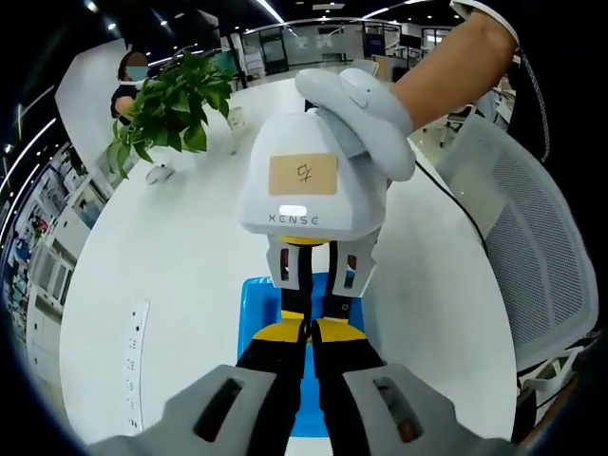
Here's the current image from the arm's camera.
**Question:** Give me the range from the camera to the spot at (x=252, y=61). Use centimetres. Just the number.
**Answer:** 387.7

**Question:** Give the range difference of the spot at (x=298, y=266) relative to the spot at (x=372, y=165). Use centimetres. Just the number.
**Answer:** 7.6

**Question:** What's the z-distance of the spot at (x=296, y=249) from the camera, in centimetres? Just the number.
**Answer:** 15.2

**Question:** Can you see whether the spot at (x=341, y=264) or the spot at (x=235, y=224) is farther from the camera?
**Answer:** spot at (x=235, y=224)

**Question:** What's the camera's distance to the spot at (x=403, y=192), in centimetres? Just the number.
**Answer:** 33.2

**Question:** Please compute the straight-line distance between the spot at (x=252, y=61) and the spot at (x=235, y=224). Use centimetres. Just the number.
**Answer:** 592.4

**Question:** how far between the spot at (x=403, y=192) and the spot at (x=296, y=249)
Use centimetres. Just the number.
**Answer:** 26.7

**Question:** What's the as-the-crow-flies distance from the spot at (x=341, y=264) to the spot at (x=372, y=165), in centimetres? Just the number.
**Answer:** 8.5

